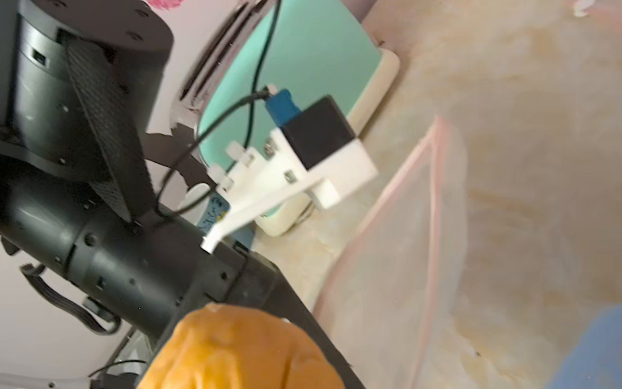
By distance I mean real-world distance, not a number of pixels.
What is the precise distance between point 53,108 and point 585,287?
343mm

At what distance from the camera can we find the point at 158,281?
157mm

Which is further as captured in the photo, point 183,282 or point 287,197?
point 287,197

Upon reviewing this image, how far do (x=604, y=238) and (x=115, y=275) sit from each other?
0.330m

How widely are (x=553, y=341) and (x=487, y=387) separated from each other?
52 millimetres

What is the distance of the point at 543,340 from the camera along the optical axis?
29.8cm

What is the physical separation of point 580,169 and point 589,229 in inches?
2.02

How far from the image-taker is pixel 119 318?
0.171m

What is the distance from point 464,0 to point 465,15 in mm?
30

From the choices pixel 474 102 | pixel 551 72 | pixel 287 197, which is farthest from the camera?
pixel 474 102

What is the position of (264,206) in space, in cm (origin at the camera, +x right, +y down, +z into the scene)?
(-2.4, 0.5, 18.3)

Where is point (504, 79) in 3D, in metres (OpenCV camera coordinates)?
(0.192, -0.108, 0.446)

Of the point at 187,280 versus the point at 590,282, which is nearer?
the point at 187,280

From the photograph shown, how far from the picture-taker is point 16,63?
0.118 m

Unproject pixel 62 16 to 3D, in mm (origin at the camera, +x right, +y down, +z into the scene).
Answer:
(-82, -55, 115)

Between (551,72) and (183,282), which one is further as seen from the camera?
(551,72)

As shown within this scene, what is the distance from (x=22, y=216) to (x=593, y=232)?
14.54 inches

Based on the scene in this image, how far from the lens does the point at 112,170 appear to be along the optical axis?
13.5cm

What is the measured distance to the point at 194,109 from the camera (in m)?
0.457

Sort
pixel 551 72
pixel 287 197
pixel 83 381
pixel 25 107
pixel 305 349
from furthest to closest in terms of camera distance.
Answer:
pixel 551 72
pixel 83 381
pixel 287 197
pixel 25 107
pixel 305 349

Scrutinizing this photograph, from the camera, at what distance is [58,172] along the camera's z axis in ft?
0.458

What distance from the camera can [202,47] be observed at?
0.605 meters

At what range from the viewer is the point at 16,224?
150 millimetres
